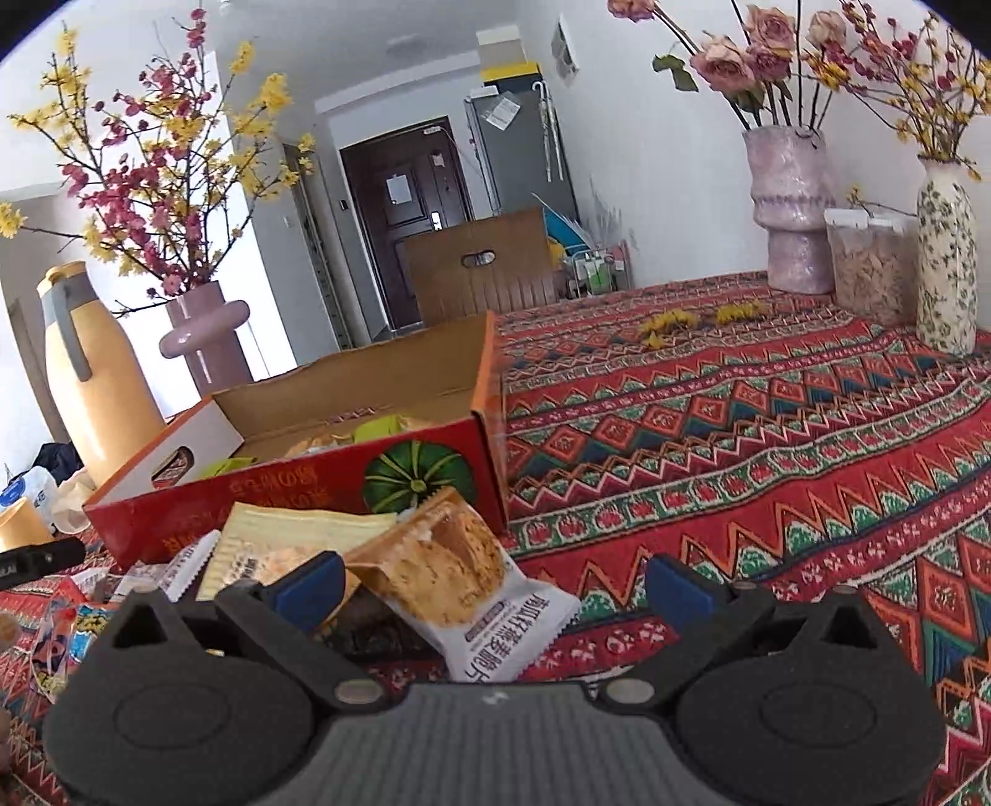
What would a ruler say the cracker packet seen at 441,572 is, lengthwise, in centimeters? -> 7.5 cm
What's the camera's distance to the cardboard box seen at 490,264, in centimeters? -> 117.8 cm
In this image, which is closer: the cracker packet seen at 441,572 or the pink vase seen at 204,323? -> the cracker packet
